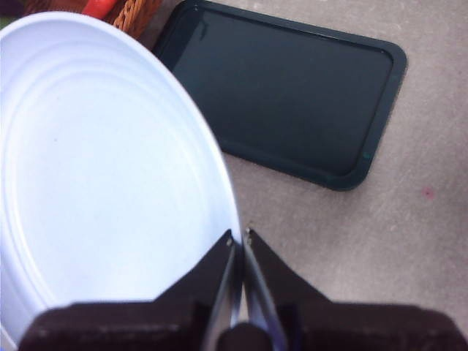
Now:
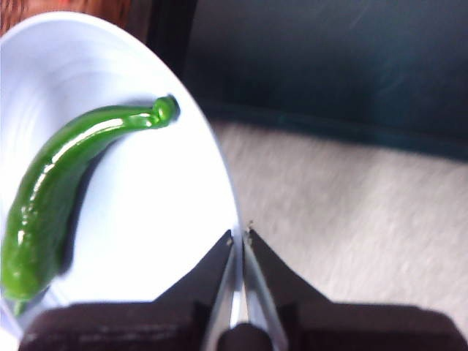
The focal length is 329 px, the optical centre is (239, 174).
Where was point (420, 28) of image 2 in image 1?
[312, 111]
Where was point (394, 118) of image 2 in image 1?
[291, 155]
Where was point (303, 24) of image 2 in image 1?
[250, 92]
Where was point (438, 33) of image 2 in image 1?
[320, 116]
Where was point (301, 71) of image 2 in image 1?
[244, 118]
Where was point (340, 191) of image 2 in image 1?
[253, 194]
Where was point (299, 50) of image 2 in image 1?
[245, 106]
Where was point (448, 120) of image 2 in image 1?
[319, 161]
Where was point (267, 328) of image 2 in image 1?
on the gripper
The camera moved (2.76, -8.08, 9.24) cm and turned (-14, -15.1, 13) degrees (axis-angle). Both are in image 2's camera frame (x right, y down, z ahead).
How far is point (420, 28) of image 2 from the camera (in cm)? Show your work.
Match in image 1: (312, 111)
Lens distortion: small
Without the rotation = (312, 111) rotated by (14, 15.1, -13) degrees = (392, -19)
Shift in y = -19 - 28 = -47 px
Pixels from centre = -19 - 174 = -193 px
Depth = (focal length * move down - pixels from centre * move ahead) / shift = (329 * (-8.08) - (-193) * 9.24) / (-47) = (-2658.32 - (-1783.32)) / (-47) = -875 / (-47) = 18.6 cm
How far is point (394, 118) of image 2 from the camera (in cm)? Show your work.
Match in image 1: (291, 155)
Lens distortion: small
Without the rotation = (291, 155) rotated by (14, 15.1, -13) degrees = (375, 43)
Shift in y = 43 - 118 = -75 px
Pixels from centre = 43 - 174 = -131 px
Depth = (focal length * move down - pixels from centre * move ahead) / shift = (329 * (-8.08) - (-131) * 9.24) / (-75) = (-2658.32 - (-1210.44)) / (-75) = -1447.88 / (-75) = 19.3 cm
